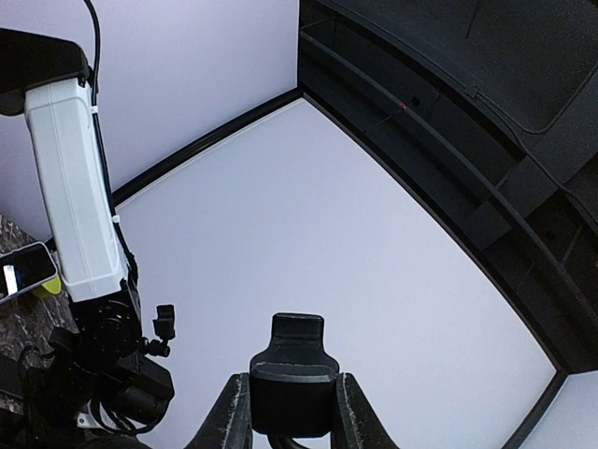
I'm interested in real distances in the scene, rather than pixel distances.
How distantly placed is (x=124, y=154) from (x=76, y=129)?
651 mm

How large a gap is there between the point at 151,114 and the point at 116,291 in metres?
0.65

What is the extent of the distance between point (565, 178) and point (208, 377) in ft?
7.21

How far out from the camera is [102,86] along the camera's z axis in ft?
1.90

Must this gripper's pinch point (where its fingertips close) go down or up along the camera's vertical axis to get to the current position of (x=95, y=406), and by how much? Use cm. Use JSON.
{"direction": "down", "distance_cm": 14.3}

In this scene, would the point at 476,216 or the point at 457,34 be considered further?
the point at 476,216

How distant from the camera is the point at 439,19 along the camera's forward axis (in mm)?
2045

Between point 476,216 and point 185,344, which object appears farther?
point 476,216

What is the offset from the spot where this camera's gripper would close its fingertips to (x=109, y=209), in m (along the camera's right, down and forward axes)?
(-0.154, -0.066, 0.149)

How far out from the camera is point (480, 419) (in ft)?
1.94

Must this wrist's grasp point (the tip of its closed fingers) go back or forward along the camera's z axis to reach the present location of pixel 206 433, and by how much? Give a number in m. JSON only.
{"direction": "back", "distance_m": 0.036}

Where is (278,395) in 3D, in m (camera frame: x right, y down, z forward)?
(-0.003, 0.046, 0.079)

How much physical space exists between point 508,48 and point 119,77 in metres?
2.43

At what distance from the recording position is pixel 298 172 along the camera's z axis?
2.938 ft

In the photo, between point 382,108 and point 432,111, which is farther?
point 382,108

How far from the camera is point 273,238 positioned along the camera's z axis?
2.651ft

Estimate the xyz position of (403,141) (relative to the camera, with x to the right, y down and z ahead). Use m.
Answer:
(1.219, -0.903, 3.237)

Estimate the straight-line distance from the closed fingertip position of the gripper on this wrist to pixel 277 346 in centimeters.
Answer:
1.8

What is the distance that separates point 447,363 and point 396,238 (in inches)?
13.58

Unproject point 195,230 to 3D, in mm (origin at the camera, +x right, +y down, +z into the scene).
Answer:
(-249, 14, 819)

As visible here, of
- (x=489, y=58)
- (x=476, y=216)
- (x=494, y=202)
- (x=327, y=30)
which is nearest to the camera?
(x=489, y=58)

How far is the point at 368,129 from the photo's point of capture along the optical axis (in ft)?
10.77

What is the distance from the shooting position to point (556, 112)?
1598 millimetres

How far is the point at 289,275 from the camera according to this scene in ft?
2.51

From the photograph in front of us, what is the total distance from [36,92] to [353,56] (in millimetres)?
3684

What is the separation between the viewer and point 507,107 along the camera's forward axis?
1804 mm

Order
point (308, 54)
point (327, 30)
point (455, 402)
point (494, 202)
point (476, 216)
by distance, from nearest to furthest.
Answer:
point (455, 402)
point (494, 202)
point (476, 216)
point (327, 30)
point (308, 54)
